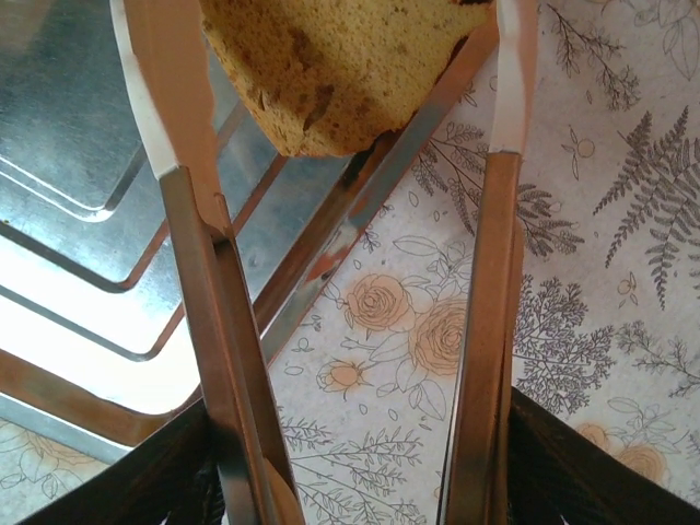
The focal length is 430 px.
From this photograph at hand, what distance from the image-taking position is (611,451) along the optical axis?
22.9 centimetres

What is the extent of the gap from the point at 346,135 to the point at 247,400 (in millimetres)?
112

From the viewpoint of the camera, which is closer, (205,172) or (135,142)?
(205,172)

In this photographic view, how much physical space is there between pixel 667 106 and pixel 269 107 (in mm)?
176

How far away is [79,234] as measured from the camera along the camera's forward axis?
166mm

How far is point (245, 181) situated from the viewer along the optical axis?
0.170m

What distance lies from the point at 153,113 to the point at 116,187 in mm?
88

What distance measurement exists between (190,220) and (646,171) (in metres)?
0.205

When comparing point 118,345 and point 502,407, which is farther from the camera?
point 118,345

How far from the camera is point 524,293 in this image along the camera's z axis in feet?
0.661

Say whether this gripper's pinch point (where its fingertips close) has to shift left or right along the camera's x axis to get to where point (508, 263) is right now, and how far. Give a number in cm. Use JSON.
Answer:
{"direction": "right", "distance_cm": 2.8}

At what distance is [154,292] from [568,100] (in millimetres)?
194

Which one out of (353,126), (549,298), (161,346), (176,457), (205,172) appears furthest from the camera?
(549,298)

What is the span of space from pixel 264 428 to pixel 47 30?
0.159 m

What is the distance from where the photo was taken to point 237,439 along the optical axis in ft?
0.247

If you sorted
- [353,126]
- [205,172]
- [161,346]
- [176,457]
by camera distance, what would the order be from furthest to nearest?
[161,346], [353,126], [205,172], [176,457]

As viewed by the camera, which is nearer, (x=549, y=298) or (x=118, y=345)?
(x=118, y=345)

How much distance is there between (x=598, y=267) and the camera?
0.669 feet

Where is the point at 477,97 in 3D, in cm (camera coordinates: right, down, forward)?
(5.2, -7.0, 17.6)

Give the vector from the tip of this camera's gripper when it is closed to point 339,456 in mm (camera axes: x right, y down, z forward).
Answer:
(-8, 62, 113)

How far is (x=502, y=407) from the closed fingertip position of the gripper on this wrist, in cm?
3.2

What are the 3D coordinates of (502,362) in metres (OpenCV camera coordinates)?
(0.028, 0.018, 0.078)

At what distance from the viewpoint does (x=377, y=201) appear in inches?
7.04

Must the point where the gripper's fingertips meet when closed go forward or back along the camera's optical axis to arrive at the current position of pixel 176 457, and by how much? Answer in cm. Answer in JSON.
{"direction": "back", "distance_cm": 3.0}

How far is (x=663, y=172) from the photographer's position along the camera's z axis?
197 mm

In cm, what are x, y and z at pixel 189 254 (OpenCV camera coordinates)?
(-3.2, -0.2, 8.4)

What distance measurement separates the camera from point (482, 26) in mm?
162
